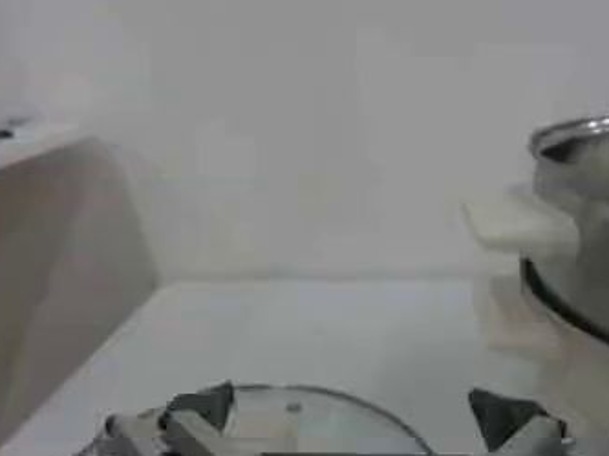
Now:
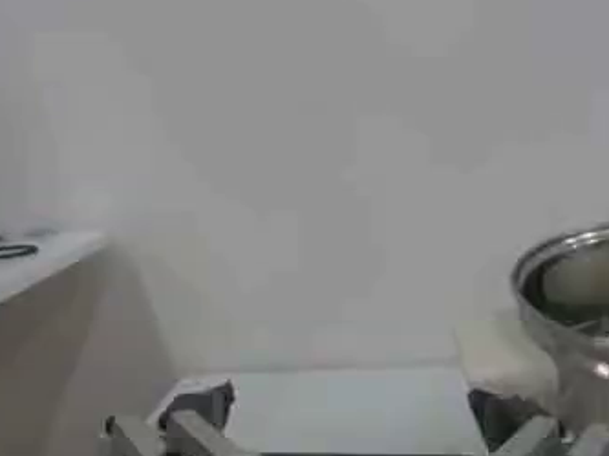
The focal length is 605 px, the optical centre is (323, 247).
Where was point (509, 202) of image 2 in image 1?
[515, 109]
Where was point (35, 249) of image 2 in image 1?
[8, 134]
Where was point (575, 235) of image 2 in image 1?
[597, 119]
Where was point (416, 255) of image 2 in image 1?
[413, 163]
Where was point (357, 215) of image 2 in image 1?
[354, 117]
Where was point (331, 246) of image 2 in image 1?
[325, 150]
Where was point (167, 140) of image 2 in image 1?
[154, 27]
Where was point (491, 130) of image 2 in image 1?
[501, 30]
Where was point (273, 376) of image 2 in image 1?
[258, 285]
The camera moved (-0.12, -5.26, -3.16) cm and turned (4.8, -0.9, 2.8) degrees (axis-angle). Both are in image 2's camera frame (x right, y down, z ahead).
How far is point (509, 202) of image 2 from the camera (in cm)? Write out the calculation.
In image 1: (515, 109)
Lens distortion: small
Corrected for the turn = (515, 109) rotated by (-4.8, 0.9, -2.8) degrees = (517, 152)
Disparity in y = 152 − 202 = -50 px
Pixels from centre = 152 − 247 = -95 px
Depth = (focal length × move down − pixels from centre × move ahead) ÷ disparity = (605 × (-5.26) − (-95) × (-3.16)) ÷ (-50) = (-3182.3 − 300.2) ÷ (-50) = -3482.5 ÷ (-50) = 69.7 cm
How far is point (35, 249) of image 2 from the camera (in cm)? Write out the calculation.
In image 1: (8, 134)
Lens distortion: small
Corrected for the turn = (8, 134) rotated by (-4.8, 0.9, -2.8) degrees = (20, 201)
Disparity in y = 201 − 249 = -48 px
Pixels from centre = 201 − 247 = -46 px
Depth = (focal length × move down − pixels from centre × move ahead) ÷ disparity = (605 × (-5.26) − (-46) × (-3.16)) ÷ (-48) = (-3182.3 − 145.36) ÷ (-48) = -3327.66 ÷ (-48) = 69.3 cm
